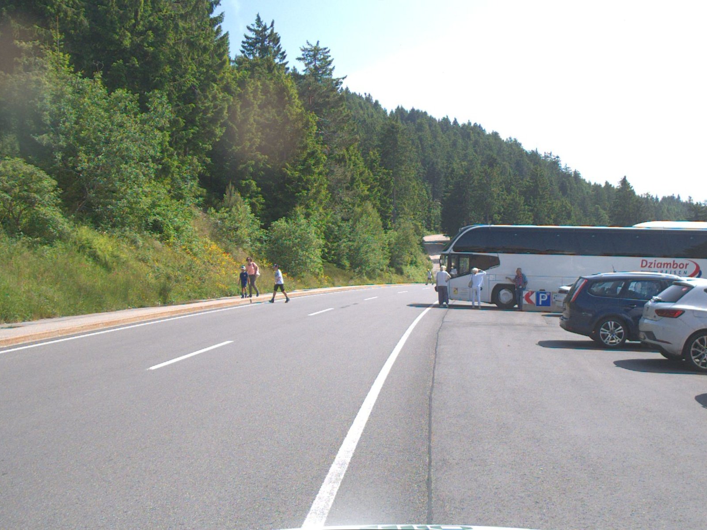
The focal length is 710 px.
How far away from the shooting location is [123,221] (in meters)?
30.5

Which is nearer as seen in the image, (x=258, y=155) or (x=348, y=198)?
(x=258, y=155)

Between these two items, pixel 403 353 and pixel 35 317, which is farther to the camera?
pixel 35 317

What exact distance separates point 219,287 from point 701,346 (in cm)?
2456

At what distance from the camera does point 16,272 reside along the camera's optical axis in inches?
786

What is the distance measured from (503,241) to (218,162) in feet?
118

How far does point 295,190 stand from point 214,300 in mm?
28308

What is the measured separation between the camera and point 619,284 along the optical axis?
1579 cm

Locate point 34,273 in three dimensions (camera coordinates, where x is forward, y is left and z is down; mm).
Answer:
(20553, 9036, 216)

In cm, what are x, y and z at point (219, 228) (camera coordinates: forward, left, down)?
(4257, 792, -209)

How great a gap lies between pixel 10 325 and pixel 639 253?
74.7ft

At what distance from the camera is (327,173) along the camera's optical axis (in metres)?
70.3

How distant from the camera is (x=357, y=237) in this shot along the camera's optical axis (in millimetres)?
69107

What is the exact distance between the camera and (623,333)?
14526 mm

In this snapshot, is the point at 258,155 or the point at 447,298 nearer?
the point at 447,298

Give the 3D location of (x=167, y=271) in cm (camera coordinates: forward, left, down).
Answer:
(3012, 778, 26)

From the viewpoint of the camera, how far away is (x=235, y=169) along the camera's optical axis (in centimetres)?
5369

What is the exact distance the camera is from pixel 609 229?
28742 mm

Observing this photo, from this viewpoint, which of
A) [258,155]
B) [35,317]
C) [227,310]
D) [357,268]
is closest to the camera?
[35,317]

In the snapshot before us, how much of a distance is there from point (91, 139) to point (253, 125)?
33.1m

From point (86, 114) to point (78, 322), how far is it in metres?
14.1

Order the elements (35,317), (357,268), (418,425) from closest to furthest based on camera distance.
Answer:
1. (418,425)
2. (35,317)
3. (357,268)

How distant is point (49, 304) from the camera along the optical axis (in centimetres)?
1951
